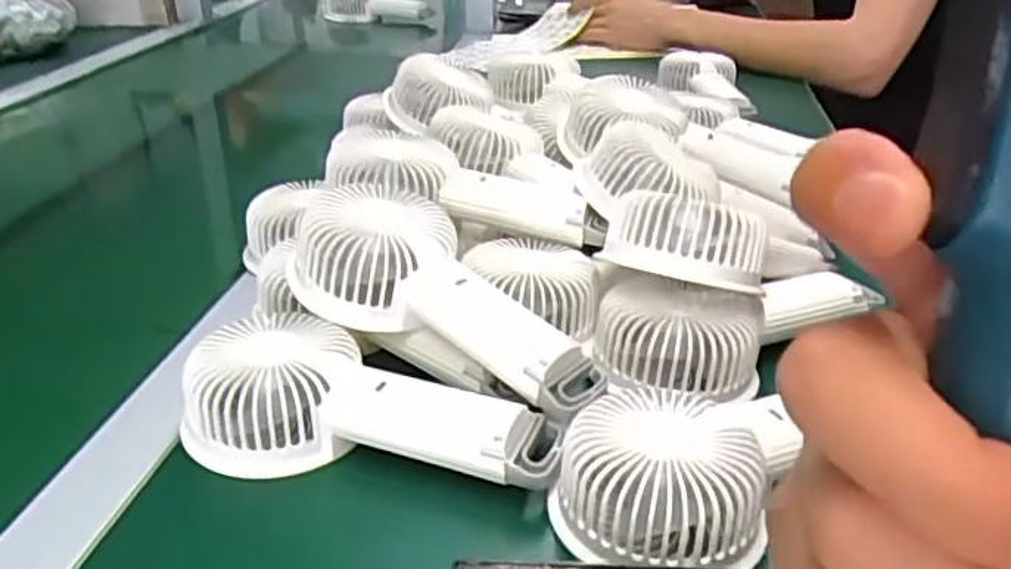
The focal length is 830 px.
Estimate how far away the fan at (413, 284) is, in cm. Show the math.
Edge pixels: (294, 248), (607, 385)
Actual span ~ 17.2 cm
Apparent span = sqrt((607 - 294)**2 + (385 - 248)**2) = 342 px
Distance = focal length * actual span / apparent span = 830 * 17.2 / 342 = 41.7 cm
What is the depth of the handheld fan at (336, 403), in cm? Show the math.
Edge pixels: (180, 420), (561, 434)
Actual span ~ 17.5 cm
Apparent span = sqrt((561 - 180)**2 + (434 - 420)**2) = 381 px
Distance = focal length * actual span / apparent span = 830 * 17.5 / 381 = 38.1 cm
